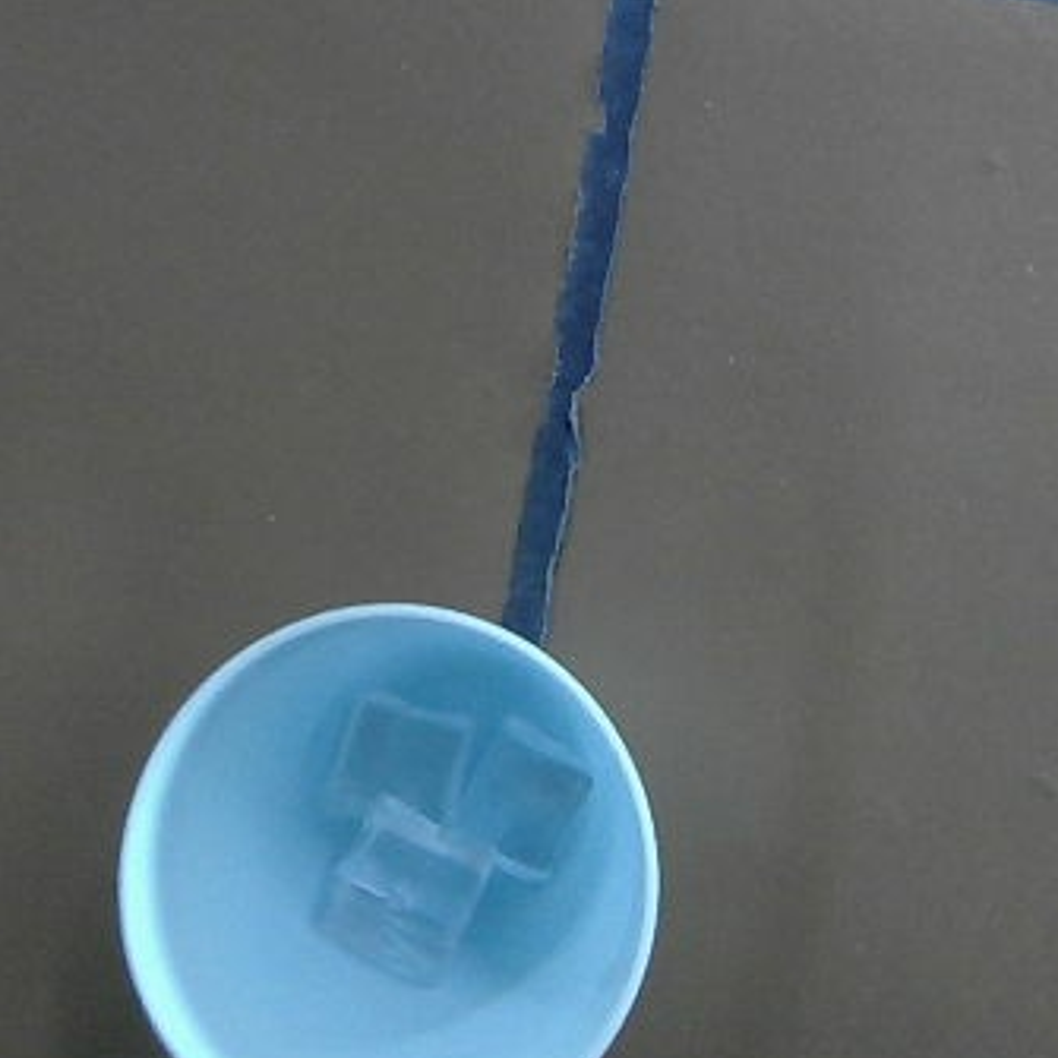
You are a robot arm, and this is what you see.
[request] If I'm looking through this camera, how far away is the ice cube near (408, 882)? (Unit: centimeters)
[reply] 27.9 cm
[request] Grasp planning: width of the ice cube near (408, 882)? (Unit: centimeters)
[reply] 2.6 cm
